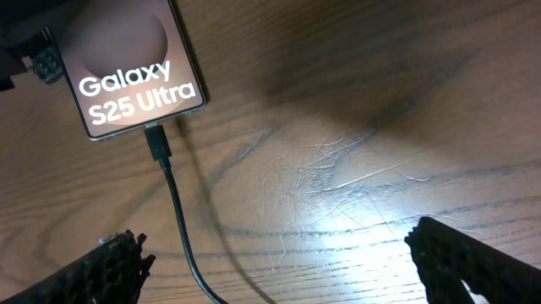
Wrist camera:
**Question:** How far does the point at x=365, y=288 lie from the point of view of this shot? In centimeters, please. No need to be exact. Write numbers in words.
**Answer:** seventeen centimetres

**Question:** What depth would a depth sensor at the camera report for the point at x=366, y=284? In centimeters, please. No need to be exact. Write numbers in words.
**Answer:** seventeen centimetres

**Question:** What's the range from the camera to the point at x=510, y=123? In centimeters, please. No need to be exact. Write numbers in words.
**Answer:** fourteen centimetres

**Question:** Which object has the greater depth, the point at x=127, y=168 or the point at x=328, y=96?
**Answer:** the point at x=127, y=168

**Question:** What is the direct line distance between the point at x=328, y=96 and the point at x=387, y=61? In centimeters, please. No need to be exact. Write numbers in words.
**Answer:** four centimetres

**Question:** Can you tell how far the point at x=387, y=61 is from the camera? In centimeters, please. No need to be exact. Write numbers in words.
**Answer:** fifteen centimetres

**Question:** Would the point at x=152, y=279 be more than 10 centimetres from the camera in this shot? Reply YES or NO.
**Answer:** YES

